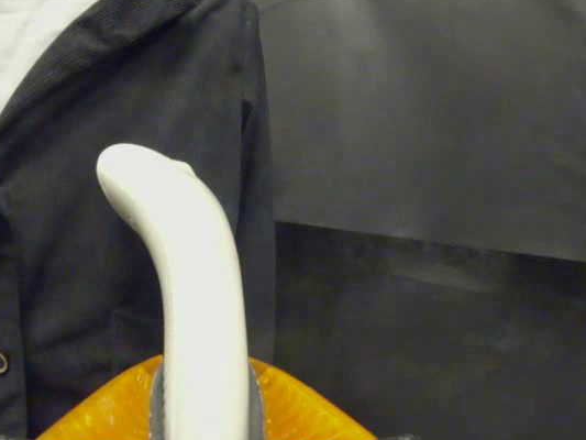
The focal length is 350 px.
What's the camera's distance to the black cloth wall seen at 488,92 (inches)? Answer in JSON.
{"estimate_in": 10.5}

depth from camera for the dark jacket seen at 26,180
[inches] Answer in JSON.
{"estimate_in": 6.1}

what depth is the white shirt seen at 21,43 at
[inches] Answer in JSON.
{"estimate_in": 5.8}

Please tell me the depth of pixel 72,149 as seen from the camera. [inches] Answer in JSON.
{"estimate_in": 6.8}

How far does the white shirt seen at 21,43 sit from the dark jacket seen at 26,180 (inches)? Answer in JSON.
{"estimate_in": 4.3}

